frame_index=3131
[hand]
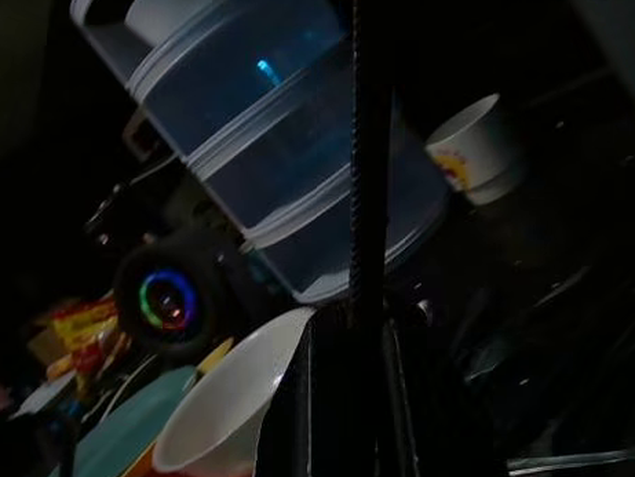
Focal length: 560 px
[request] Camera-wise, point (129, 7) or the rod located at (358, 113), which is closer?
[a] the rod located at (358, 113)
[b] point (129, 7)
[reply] [a]
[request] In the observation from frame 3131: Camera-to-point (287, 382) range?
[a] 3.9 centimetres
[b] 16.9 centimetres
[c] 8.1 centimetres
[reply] [c]
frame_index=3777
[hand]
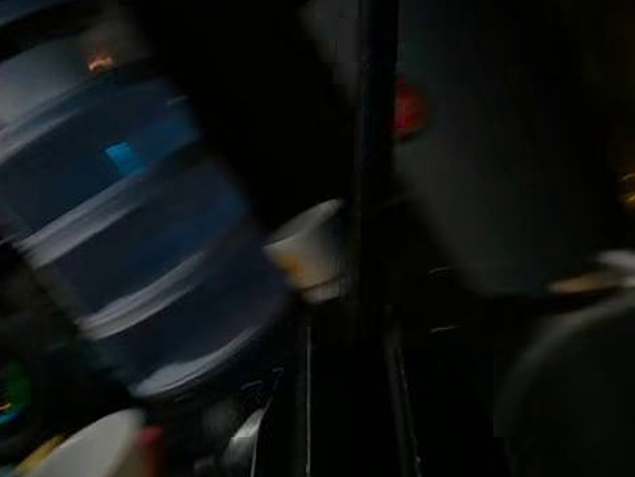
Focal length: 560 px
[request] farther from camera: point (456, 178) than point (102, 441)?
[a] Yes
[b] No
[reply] [b]
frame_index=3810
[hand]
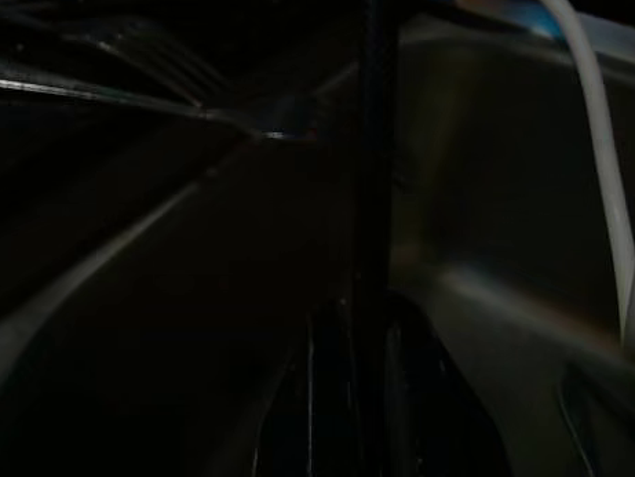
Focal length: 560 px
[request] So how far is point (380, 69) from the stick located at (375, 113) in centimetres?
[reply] 0.6 centimetres
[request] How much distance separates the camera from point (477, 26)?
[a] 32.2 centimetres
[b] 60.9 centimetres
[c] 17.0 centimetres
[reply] [a]
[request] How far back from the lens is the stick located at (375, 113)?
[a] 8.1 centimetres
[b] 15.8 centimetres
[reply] [a]
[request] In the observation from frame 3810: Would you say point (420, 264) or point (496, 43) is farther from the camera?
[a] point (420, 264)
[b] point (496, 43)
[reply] [a]
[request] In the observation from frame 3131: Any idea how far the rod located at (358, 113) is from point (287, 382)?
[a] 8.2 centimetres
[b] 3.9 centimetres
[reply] [b]
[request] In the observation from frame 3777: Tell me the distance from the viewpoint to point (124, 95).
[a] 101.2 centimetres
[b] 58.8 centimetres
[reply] [b]
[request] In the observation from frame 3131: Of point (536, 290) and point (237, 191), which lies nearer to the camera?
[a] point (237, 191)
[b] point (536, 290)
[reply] [b]
